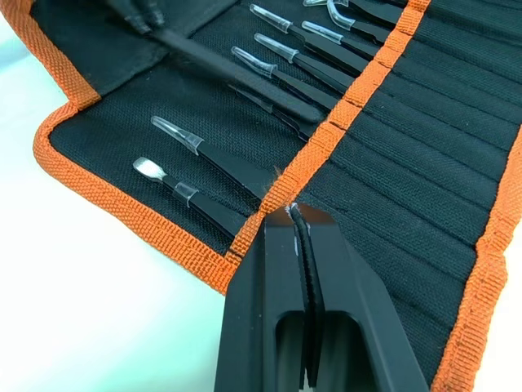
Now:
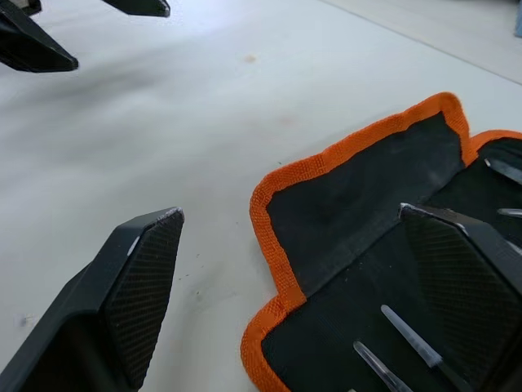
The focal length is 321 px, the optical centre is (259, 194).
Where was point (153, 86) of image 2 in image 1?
out of view
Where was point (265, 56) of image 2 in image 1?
out of view
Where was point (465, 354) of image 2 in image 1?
on the gripper
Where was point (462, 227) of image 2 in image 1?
on the gripper
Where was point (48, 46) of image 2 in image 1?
out of view
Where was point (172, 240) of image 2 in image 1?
on the gripper
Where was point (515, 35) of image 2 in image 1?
out of view
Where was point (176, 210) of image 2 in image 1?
out of view
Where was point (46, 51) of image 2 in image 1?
out of view
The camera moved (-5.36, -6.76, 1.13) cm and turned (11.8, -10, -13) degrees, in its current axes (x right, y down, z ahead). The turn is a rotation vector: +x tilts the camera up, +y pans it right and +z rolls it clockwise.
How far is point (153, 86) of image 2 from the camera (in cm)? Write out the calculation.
In image 1: out of view, so can't triangulate
Depth ≈ 25.1 cm
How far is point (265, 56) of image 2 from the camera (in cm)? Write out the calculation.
In image 1: out of view, so can't triangulate
Depth ≈ 28.4 cm
